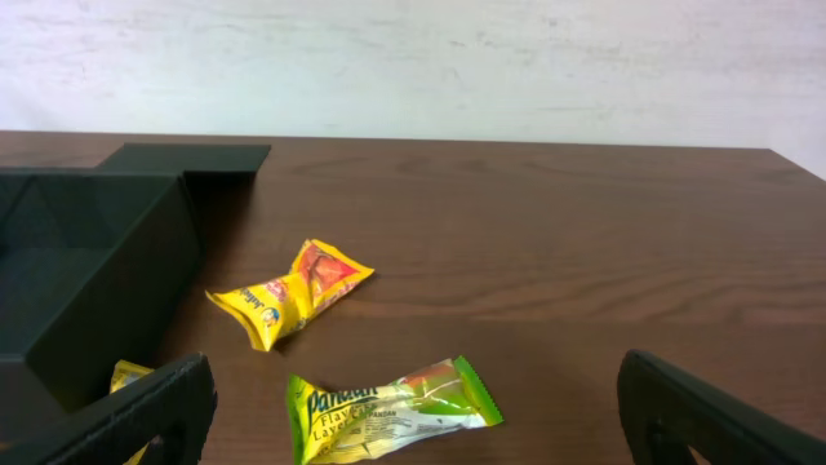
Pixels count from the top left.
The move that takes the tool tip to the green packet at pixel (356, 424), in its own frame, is 2.9 centimetres left, 12.2 centimetres down and 9.4 centimetres forward.
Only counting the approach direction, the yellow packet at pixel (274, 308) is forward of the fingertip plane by 16.7 centimetres.
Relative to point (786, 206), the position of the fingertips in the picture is lower.
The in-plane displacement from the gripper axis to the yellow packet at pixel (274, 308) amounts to 9.4 centimetres left and 9.7 centimetres down.
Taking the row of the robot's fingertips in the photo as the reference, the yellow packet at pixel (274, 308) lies above it.
